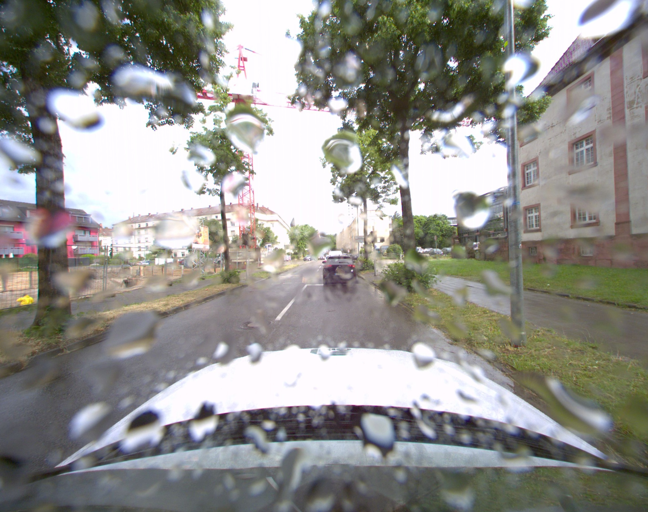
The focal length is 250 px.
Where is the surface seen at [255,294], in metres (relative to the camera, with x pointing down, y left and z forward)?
(1.62, 2.88, 10.63)

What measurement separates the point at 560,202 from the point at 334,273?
52.7 ft

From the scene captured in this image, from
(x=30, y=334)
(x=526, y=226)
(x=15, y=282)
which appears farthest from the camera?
(x=15, y=282)

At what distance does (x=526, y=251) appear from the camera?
18.9 metres

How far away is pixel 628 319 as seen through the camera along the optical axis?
4429 millimetres

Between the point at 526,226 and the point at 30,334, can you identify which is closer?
the point at 30,334

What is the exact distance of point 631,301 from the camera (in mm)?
5312

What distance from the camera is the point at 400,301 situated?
25.4ft

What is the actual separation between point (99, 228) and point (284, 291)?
68081mm

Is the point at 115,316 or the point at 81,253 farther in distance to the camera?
the point at 81,253

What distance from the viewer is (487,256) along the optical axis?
23597 mm

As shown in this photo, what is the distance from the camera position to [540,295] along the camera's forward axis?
23.0ft

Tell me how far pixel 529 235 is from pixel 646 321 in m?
17.6

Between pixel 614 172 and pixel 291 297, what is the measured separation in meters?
17.9

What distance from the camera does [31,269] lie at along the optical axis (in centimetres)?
3839

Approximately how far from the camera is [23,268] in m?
37.8

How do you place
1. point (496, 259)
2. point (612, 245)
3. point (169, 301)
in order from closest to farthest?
point (169, 301)
point (612, 245)
point (496, 259)

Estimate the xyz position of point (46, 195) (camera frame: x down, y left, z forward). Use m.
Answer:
(-1.20, 5.52, 5.03)

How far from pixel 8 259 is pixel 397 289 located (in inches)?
2189

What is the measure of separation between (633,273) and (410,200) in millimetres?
8448

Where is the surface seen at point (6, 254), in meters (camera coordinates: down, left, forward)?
(-0.37, 54.74, 43.70)

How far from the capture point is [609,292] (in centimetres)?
612

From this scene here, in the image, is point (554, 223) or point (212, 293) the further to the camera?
point (554, 223)
